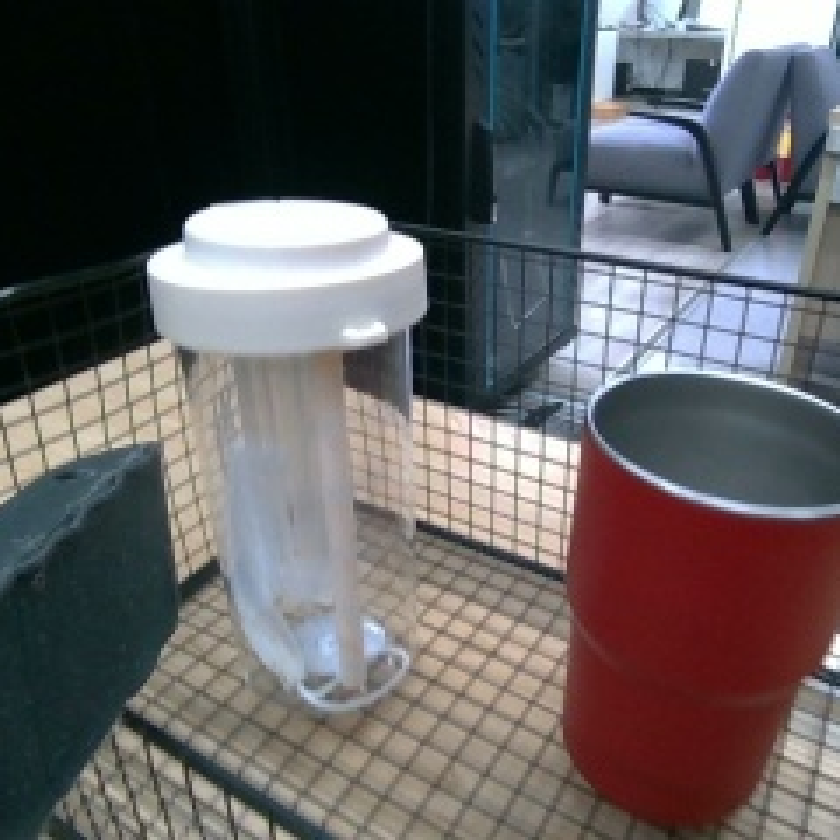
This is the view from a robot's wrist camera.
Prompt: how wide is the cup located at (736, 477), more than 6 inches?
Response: No

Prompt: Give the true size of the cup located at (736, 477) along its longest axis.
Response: Approx. 5.8 inches

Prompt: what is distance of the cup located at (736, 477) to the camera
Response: Approx. 10.2 inches

